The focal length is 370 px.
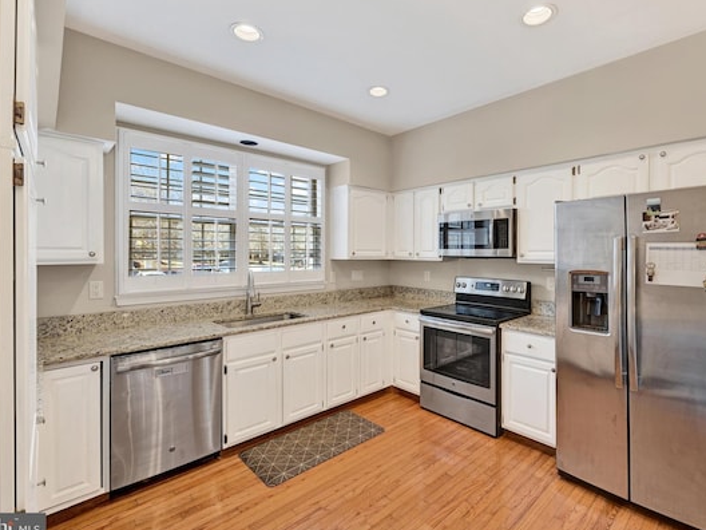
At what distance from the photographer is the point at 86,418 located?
221cm

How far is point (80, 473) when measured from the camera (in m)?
2.20

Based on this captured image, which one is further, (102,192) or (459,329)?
(459,329)

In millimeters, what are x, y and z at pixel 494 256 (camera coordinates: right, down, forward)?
(1234, -77, 3129)

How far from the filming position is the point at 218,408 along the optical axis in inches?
106

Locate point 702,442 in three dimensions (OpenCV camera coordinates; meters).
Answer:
(1.77, 0.90, 1.76)

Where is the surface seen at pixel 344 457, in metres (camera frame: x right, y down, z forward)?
(-0.05, 1.37, 2.69)

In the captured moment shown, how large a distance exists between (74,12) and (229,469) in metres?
2.91

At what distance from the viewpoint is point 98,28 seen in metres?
2.32

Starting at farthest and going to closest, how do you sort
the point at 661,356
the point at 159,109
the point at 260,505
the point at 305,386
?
the point at 305,386, the point at 159,109, the point at 260,505, the point at 661,356

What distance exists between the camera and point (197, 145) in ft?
10.4

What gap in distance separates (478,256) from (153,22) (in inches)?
111

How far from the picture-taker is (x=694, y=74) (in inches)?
83.0

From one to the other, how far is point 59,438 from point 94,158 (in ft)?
5.32

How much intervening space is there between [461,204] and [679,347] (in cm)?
205

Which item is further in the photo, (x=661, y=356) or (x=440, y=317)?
(x=440, y=317)

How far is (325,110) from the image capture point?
3499mm

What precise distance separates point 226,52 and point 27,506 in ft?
8.28

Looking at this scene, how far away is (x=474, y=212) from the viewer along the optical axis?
130 inches

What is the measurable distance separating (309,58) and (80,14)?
1282mm

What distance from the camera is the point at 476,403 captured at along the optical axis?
298 centimetres

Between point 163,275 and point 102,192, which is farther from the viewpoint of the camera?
point 163,275

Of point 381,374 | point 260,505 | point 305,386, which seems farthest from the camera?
point 381,374
